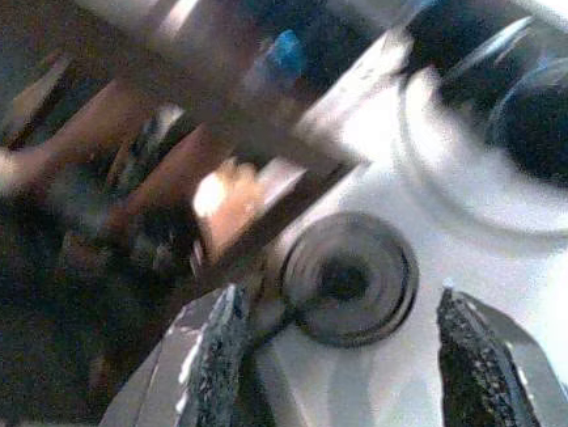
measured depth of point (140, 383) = 3.2 inches
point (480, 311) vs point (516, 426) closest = point (516, 426)
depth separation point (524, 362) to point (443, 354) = 0.9 inches
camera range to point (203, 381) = 3.2 inches
